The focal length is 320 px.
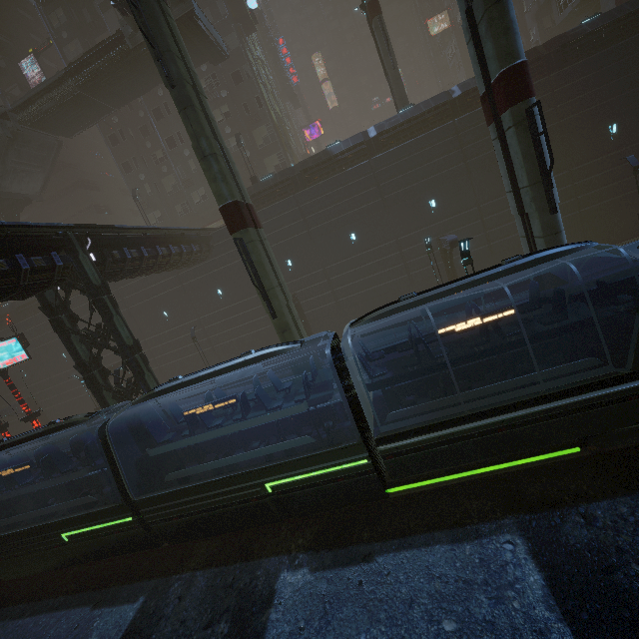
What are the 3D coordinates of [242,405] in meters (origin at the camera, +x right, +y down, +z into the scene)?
(-2.33, 2.60, 9.62)

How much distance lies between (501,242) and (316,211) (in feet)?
45.2

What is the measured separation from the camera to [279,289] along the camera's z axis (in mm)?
13523

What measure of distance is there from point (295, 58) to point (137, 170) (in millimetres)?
57826

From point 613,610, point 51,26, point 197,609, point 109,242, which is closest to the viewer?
point 613,610

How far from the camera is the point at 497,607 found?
682 centimetres

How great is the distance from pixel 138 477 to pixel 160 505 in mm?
1249

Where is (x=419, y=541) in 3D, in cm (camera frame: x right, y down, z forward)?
(278, 615, 884)

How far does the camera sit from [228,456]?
416 inches

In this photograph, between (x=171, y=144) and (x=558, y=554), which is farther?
(x=171, y=144)

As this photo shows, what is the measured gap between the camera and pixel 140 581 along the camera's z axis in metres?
11.5

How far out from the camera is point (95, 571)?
42.3ft

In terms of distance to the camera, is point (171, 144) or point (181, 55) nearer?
point (181, 55)

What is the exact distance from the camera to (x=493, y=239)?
23.1 meters

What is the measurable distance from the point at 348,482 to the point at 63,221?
4882cm

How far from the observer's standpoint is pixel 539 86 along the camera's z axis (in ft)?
67.2

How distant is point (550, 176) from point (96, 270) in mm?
18199

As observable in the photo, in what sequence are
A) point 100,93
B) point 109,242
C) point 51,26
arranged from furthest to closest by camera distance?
point 51,26 → point 100,93 → point 109,242

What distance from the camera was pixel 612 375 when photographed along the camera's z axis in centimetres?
733

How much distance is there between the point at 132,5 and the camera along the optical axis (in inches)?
431

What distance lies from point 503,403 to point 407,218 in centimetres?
1864

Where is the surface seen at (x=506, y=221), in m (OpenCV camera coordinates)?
(13.31, -6.99, 22.72)

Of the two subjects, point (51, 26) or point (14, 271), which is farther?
point (51, 26)
